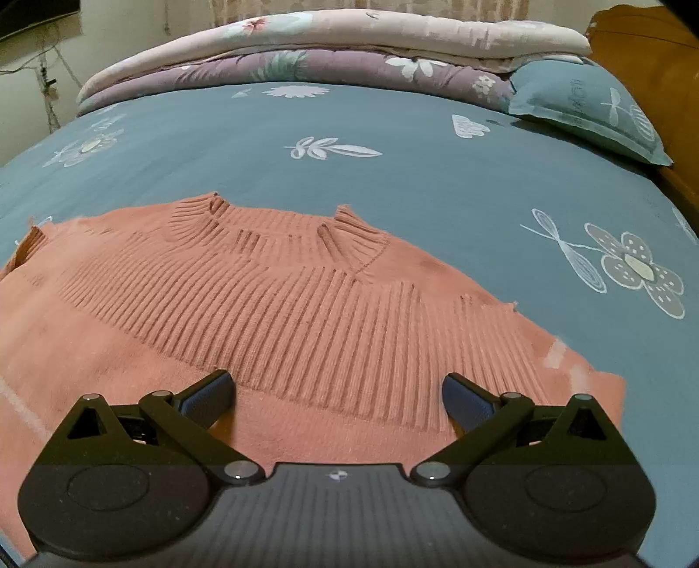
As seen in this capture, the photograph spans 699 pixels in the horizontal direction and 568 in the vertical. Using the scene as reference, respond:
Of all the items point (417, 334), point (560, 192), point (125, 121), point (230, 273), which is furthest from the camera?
point (125, 121)

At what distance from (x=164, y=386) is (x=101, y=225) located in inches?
9.02

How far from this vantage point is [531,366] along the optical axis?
0.151 meters

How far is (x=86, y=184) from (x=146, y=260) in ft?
1.021

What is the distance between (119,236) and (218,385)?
201 mm

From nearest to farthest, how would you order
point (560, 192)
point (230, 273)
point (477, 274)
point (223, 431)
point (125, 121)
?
point (223, 431) → point (230, 273) → point (477, 274) → point (560, 192) → point (125, 121)

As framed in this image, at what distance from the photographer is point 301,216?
0.262 metres

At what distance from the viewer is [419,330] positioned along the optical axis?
0.170m

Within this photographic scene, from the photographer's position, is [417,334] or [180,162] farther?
[180,162]

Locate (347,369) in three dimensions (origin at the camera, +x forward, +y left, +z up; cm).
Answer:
(14.8, -0.4, -3.1)

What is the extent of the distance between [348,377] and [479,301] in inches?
3.99

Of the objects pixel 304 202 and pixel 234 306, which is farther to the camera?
pixel 304 202

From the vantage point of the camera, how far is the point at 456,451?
0.063 meters

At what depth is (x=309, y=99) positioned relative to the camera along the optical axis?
0.558m

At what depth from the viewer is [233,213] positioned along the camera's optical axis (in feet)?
0.883

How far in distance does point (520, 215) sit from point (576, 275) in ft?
0.293

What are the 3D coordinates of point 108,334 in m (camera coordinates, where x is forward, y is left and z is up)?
(0.152, 0.133, -0.019)

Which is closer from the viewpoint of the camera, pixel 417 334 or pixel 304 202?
pixel 417 334

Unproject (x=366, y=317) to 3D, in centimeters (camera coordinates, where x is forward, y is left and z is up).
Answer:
(17.2, -1.4, -0.8)

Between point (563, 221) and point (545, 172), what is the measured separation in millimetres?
143

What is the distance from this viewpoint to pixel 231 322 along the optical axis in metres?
0.162

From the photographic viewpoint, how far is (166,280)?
184 millimetres

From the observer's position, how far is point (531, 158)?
1.332 ft
